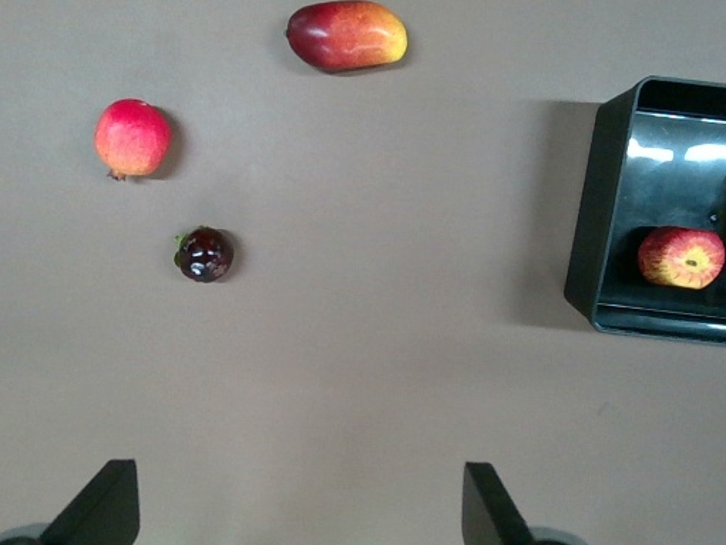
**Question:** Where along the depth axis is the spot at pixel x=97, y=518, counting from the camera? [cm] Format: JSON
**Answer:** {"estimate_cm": 12.1}

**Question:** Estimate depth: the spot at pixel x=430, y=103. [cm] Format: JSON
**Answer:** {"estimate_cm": 61.2}

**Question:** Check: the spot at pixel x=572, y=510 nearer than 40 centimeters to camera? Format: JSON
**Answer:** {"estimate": false}

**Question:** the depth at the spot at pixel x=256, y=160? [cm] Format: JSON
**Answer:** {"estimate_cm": 61.9}

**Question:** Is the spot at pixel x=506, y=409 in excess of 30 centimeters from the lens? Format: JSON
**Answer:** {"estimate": true}

